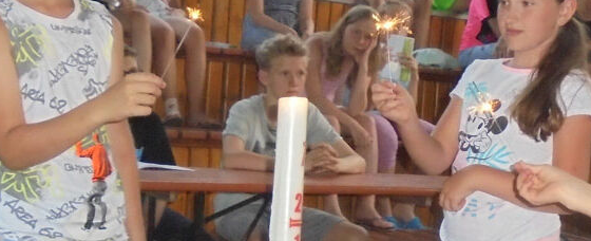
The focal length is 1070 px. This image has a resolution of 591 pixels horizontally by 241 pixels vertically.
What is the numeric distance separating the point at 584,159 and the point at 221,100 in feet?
13.6

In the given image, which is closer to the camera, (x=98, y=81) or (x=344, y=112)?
(x=98, y=81)

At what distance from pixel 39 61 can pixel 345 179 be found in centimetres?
234

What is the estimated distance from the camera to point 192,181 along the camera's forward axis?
3.82 meters

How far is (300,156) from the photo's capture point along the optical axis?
1.05 meters

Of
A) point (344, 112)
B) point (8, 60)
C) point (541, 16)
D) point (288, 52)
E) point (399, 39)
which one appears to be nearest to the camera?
point (8, 60)

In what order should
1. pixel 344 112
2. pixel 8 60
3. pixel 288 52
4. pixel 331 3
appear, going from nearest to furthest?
1. pixel 8 60
2. pixel 288 52
3. pixel 344 112
4. pixel 331 3

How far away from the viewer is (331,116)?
5.59 m

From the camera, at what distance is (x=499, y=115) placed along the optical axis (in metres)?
2.48

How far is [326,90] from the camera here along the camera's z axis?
233 inches

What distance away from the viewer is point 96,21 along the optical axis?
7.31 ft

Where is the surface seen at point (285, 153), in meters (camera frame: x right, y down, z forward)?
(-0.01, 0.03, 1.04)

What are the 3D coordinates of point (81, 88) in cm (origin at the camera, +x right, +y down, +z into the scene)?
(-41, -6, 213)

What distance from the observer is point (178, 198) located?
5.52m

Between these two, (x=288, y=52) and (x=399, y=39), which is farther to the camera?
(x=288, y=52)

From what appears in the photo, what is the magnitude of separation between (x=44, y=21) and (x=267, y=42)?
274cm

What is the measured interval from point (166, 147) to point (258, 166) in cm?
42

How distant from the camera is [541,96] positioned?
7.89ft

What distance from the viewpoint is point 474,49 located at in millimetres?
6388

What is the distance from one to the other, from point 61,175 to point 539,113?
105cm

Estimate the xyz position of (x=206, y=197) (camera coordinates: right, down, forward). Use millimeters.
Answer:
(-438, 379, 5365)

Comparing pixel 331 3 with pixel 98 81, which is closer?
pixel 98 81

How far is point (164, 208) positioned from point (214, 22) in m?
2.67
